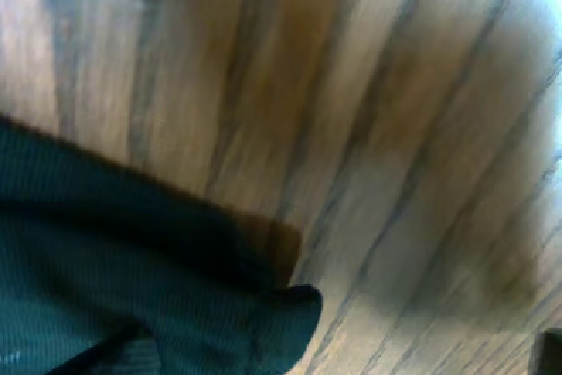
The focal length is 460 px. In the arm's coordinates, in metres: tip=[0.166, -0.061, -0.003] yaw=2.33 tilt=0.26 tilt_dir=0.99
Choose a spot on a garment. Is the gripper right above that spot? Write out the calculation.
Garment: at (55, 254)
Going straight down, the gripper lands at: (340, 322)
Error right in the image ≈ -0.049 m
Error up in the image ≈ 0.028 m
Image right, in the arm's axes = (cos(yaw), sin(yaw)) = (cos(2.33), sin(2.33)) = (-0.688, 0.725)
Image up, in the arm's axes = (-sin(yaw), cos(yaw)) = (-0.725, -0.688)
Move = error right · image right + error up · image up = -0.049 · (-0.688, 0.725) + 0.028 · (-0.725, -0.688) = (0.013, -0.055) m
Target = tip + move = (0.166, -0.061) + (0.013, -0.055) = (0.179, -0.116) m
Distance to move = √(0.013² + (-0.055)²) = 0.057 m
Lined up (within 0.02 m)? 0.057 ≥ 0.02, so no
